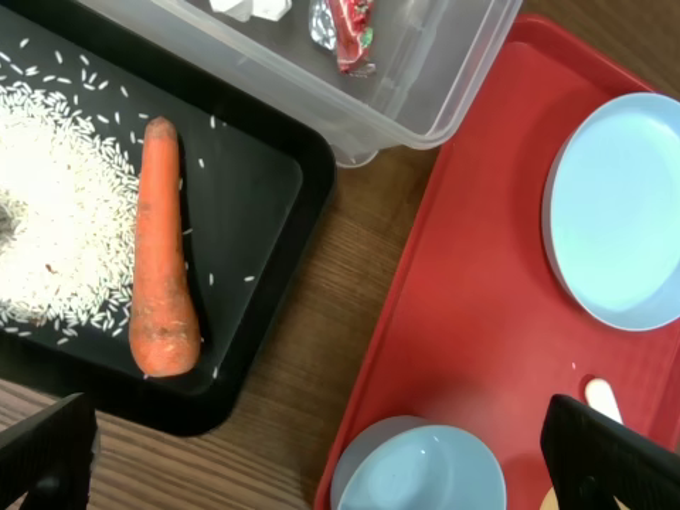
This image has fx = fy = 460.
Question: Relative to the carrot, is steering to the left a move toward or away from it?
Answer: toward

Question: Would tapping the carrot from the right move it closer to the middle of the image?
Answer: no

